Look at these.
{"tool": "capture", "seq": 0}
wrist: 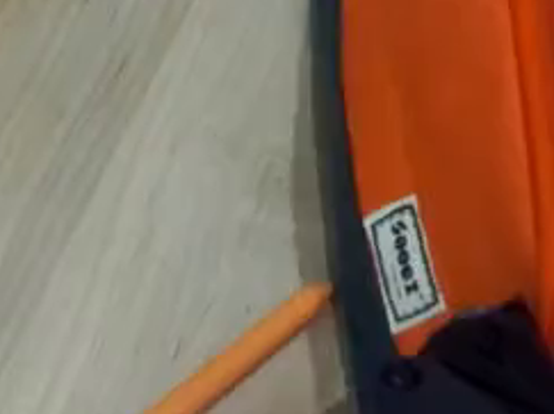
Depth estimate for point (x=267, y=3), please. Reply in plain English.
I'd say 333 mm.
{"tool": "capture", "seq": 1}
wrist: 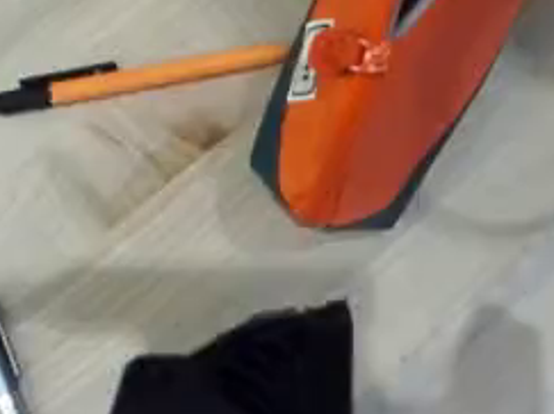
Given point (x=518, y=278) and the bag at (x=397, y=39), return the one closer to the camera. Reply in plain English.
The bag at (x=397, y=39) is nearer.
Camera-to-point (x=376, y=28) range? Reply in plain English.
Point (x=376, y=28) sits about 319 mm away.
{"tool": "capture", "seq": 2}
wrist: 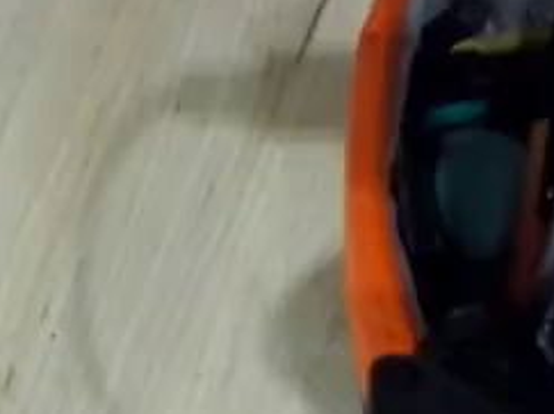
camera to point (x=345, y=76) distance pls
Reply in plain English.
Its depth is about 300 mm.
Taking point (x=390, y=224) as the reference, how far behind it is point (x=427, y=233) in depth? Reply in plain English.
By about 42 mm.
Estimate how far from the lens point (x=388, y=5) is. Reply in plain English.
About 215 mm from the camera.
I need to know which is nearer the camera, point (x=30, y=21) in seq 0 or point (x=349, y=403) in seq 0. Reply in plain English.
Looks like point (x=349, y=403) in seq 0.
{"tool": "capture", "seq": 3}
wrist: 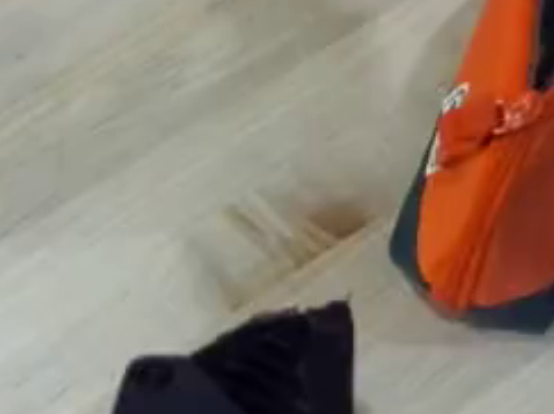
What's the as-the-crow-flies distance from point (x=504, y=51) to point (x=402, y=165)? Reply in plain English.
Roughly 99 mm in a straight line.
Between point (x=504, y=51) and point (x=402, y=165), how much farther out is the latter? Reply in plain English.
Something like 89 mm.
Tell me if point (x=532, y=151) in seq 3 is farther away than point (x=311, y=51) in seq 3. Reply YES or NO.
NO.
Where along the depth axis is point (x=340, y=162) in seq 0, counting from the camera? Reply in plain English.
It's roughly 290 mm from the lens.
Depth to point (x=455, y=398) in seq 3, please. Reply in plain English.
That's 332 mm.
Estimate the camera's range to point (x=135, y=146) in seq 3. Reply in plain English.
Its depth is about 405 mm.
